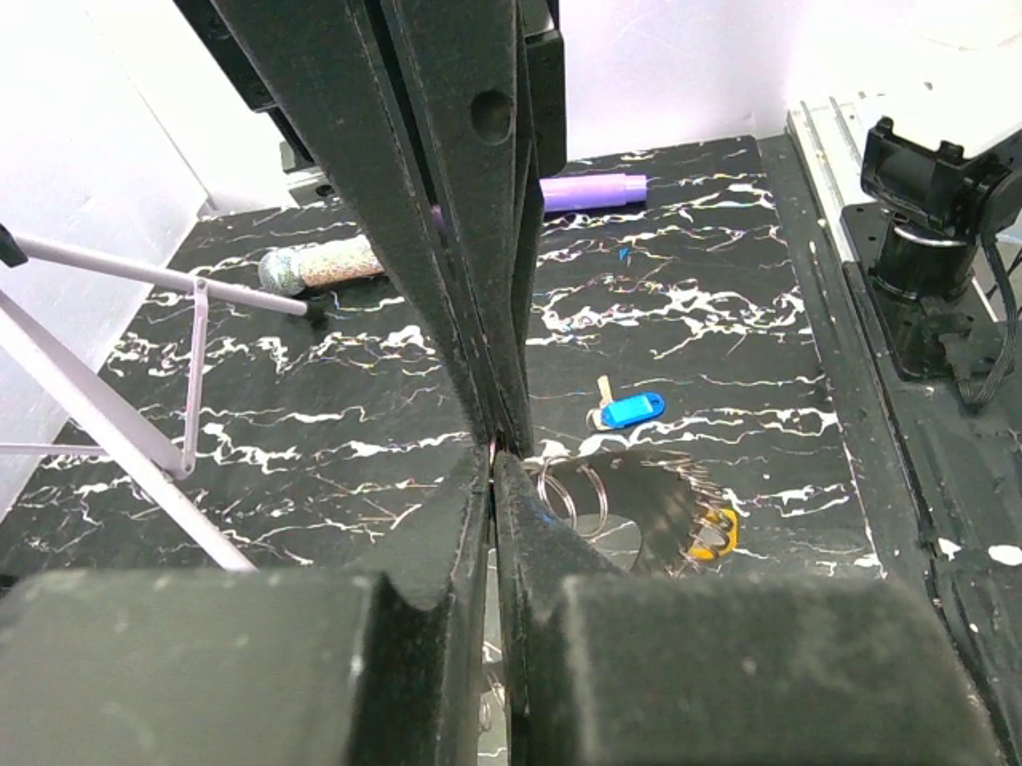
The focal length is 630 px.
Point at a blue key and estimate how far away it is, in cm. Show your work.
Location: (641, 407)
Endpoints: (601, 420), (663, 401)
Apparent span = sqrt((663 - 601)^2 + (420 - 401)^2) = 65 px
True span ≈ 5.0 cm
Distance from the camera = focal length * true span / apparent span = 630 * 5.0 / 65 = 48.5 cm
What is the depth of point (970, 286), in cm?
46.9
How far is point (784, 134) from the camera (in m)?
0.678
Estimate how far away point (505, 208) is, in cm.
12.5
